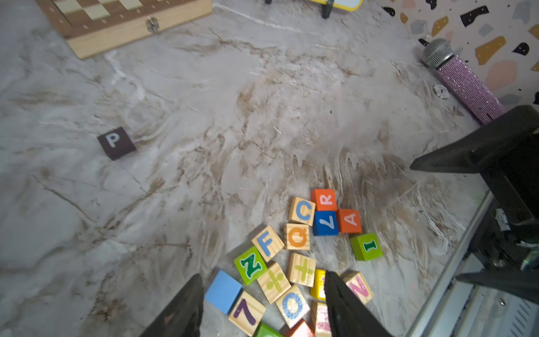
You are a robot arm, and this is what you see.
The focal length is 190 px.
Would the dark block at (115, 141) be on the right or left hand side of a person looking over the camera's shoulder?
=> left
Would tapping the dark block at (115, 141) from the left move it closer to the middle of the image?
=> yes
